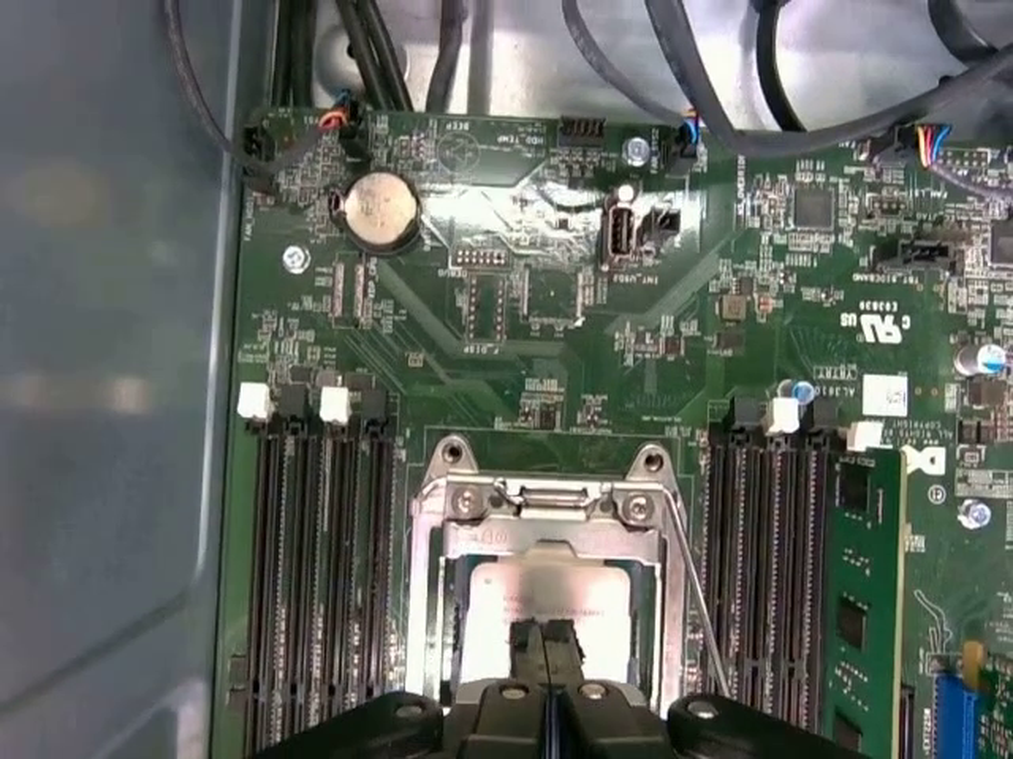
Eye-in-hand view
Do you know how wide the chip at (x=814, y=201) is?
0.011m
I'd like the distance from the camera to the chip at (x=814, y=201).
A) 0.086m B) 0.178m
B
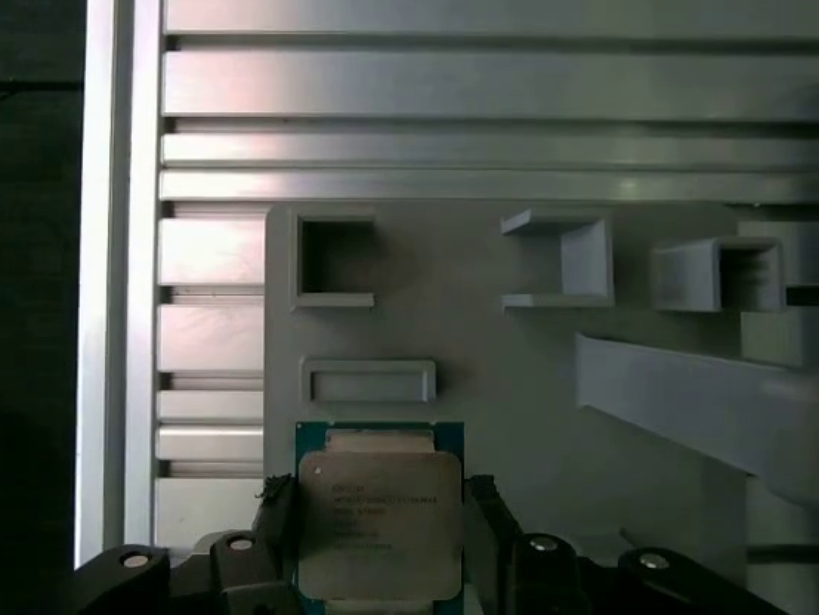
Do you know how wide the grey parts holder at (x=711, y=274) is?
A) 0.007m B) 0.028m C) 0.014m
B
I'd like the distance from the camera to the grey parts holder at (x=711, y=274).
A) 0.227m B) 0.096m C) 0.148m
A
